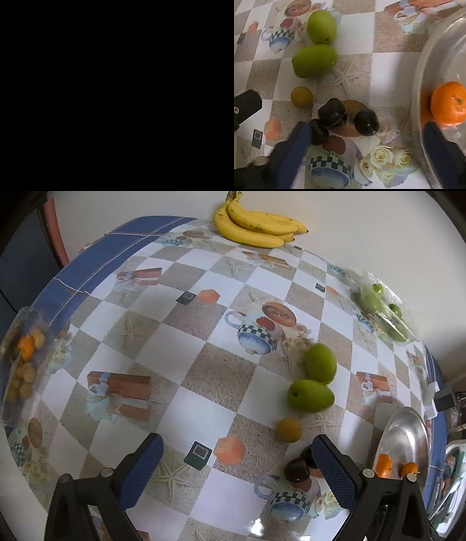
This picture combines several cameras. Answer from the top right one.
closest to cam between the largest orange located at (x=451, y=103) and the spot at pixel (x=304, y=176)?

the largest orange located at (x=451, y=103)

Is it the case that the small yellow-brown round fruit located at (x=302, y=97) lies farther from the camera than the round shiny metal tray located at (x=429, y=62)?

yes

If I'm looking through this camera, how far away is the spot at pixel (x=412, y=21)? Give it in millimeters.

203 mm

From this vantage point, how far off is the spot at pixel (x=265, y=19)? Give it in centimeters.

29.4 cm

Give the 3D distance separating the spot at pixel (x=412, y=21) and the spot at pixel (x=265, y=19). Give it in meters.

0.255 m

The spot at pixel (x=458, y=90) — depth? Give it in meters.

0.138 m

